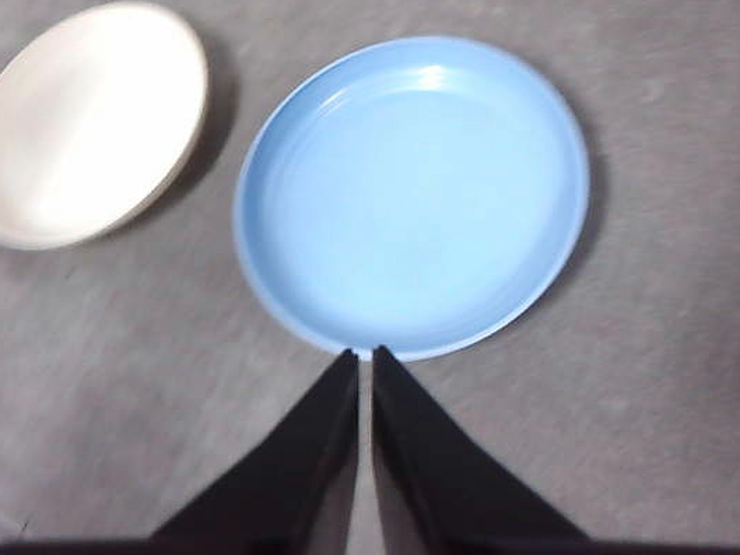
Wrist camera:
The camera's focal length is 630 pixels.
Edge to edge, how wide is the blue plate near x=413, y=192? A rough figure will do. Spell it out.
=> twenty centimetres
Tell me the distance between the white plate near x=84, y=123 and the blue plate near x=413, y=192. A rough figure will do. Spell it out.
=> twenty-seven centimetres
